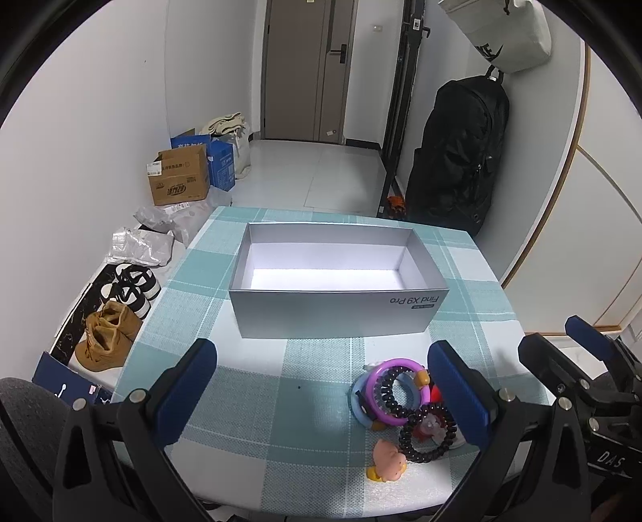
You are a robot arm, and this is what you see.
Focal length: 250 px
farther from camera: the surface at column 217, row 200 or the surface at column 492, row 350? Answer: surface at column 217, row 200
Depth of the surface at column 332, row 282 from the viewer, in cm? Digits only. Answer: 27.2
Does the gap between the lens and the surface at column 238, row 403 exceed 30 centimetres? Reply YES or NO. Answer: NO.
